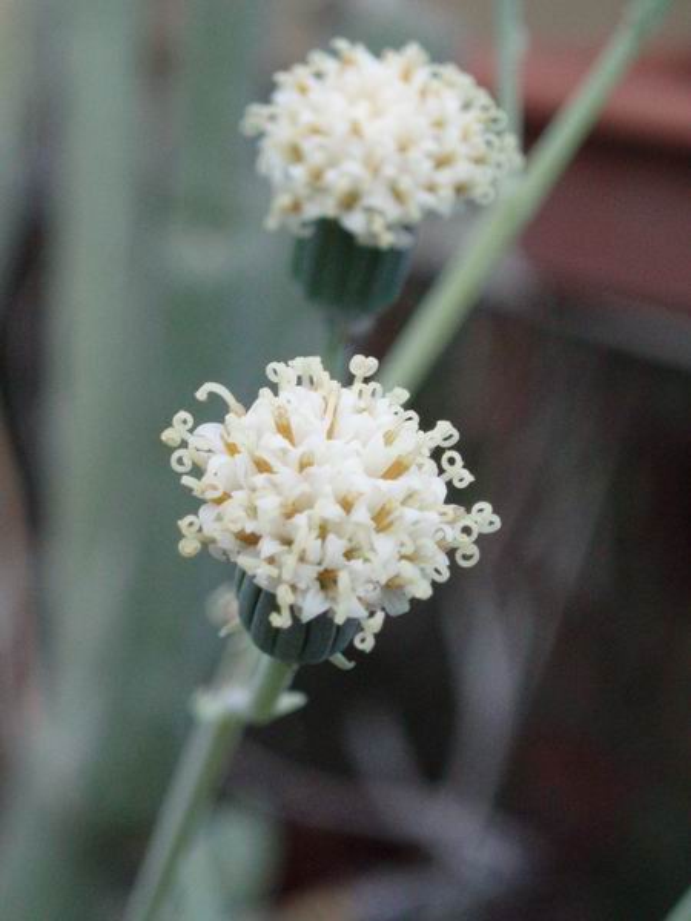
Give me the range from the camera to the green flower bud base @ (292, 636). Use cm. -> About 10.0 centimeters
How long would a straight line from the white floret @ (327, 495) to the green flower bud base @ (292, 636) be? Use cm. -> About 0.8 centimeters
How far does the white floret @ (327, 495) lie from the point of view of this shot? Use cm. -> About 9.7 centimeters
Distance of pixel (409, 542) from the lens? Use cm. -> About 9.7 centimeters
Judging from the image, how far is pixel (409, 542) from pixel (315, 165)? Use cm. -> About 3.6 centimeters
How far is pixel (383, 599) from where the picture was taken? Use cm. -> About 9.8 centimeters
